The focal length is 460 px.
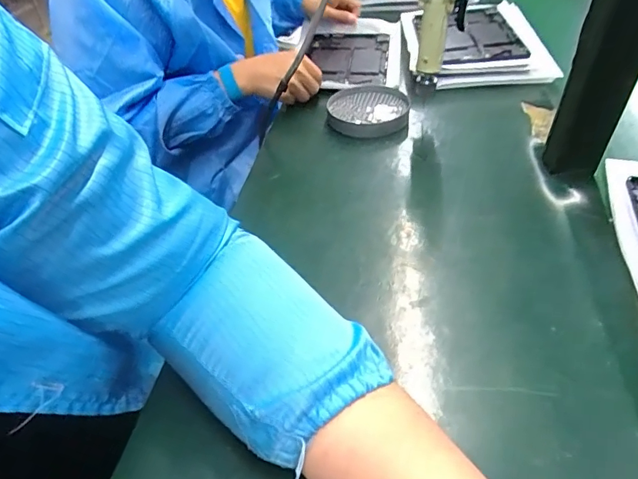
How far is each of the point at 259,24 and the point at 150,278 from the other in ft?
1.949

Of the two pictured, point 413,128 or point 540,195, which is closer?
point 540,195

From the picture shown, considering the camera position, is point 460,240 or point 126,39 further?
point 126,39

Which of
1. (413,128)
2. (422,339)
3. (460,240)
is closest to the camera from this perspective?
(422,339)

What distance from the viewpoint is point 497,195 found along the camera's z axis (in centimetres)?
49.8

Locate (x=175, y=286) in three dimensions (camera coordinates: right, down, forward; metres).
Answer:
(-0.098, 0.032, 0.313)

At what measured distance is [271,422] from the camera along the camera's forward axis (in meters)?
0.269

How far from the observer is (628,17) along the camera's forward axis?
0.384 m

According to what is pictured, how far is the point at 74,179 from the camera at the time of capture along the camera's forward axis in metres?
0.238

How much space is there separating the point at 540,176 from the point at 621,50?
143 millimetres

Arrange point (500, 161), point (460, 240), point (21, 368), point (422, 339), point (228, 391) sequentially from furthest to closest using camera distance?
point (500, 161)
point (460, 240)
point (422, 339)
point (228, 391)
point (21, 368)

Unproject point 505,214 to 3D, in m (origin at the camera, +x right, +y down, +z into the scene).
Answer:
(0.193, -0.026, 0.473)

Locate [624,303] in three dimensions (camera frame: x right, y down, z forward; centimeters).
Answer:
(25.0, 5.3, 37.6)

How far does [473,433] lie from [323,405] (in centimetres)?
12.5

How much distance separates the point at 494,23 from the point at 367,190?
0.465 meters

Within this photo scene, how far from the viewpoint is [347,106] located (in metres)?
0.660

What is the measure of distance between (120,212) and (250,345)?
11.3 cm

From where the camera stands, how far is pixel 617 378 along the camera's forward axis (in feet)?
1.095

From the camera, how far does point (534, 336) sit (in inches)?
14.38

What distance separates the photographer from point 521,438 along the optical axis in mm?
312

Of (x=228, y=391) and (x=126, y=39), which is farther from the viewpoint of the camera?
(x=126, y=39)

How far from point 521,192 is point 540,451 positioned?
280 millimetres

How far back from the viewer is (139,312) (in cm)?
30.8
